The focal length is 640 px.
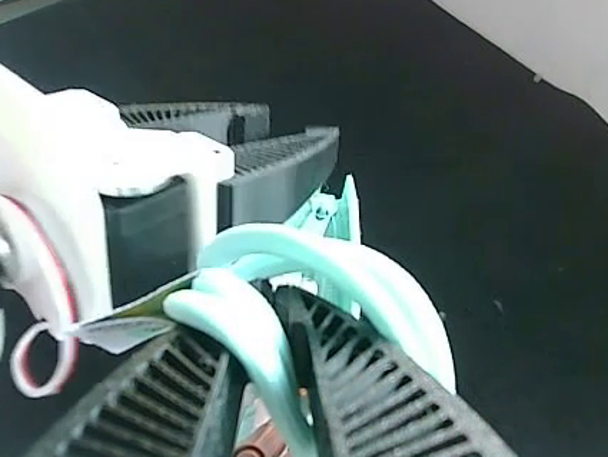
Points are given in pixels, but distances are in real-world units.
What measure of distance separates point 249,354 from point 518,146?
1.575ft

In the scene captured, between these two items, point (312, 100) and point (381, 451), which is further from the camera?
point (312, 100)

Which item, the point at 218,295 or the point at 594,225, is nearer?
the point at 218,295

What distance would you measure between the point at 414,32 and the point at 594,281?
302 mm

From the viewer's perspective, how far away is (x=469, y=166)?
1.749 feet

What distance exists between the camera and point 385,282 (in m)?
0.120

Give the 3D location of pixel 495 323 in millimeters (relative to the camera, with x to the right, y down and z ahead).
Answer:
(134, 66, 450)

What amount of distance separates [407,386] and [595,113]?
1.755ft

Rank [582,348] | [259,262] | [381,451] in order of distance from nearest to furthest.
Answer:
[381,451]
[259,262]
[582,348]

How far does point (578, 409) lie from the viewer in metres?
0.416

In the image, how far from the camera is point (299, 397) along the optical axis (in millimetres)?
118

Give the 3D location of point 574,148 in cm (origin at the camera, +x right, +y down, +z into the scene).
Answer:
(23.1, -6.8, 54.2)

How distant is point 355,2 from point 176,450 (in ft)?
2.062

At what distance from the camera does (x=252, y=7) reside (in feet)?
2.129

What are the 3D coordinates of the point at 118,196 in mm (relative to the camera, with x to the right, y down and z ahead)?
(-43, -7, 151)

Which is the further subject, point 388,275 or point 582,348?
point 582,348

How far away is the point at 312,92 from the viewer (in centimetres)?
57.8

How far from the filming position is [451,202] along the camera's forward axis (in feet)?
1.676

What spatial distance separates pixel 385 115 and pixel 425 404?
0.487 m

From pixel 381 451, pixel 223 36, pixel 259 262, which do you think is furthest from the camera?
pixel 223 36

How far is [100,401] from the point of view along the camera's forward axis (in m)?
0.099

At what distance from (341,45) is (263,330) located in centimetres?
54.1

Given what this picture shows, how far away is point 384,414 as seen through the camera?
0.318 feet
